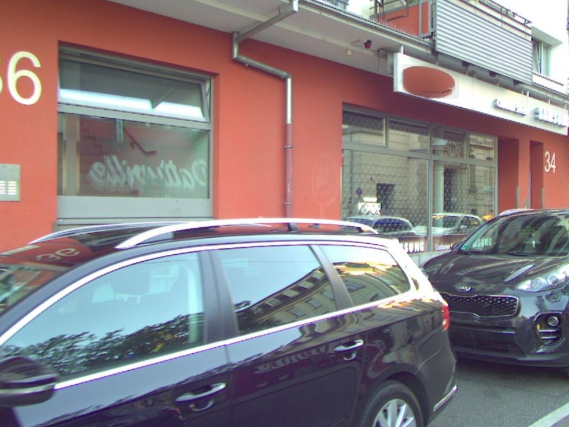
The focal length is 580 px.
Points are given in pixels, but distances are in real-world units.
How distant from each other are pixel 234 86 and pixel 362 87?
302cm

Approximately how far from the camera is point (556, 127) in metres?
14.2

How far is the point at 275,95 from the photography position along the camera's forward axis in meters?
9.15

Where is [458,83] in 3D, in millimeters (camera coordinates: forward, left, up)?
(10766, -3155, 2286)

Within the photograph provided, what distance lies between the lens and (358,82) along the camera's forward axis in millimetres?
10581

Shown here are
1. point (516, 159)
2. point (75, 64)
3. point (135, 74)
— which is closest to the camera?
point (75, 64)

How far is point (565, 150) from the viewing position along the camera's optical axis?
17664mm

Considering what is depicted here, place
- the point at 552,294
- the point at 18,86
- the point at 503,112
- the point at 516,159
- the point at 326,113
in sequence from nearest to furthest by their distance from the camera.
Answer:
the point at 552,294 < the point at 18,86 < the point at 326,113 < the point at 503,112 < the point at 516,159

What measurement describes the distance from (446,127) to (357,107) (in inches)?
215

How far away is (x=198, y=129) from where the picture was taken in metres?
8.63

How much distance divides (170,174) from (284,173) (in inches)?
71.9

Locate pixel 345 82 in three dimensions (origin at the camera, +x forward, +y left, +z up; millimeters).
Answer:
(10309, -1067, 2231)

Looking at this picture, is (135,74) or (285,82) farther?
(285,82)

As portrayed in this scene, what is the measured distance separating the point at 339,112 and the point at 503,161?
24.9ft

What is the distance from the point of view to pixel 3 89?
243 inches

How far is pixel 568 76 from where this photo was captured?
17.8 m

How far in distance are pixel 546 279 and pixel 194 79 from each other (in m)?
5.34

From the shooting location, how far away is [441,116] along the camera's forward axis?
41.4 ft

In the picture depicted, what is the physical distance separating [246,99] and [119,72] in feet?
6.48

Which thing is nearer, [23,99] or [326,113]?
[23,99]

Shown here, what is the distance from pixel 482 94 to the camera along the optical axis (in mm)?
11412

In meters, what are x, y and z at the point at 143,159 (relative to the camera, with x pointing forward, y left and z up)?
(9.87, 2.43, 0.90)

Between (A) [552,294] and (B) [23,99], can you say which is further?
(B) [23,99]
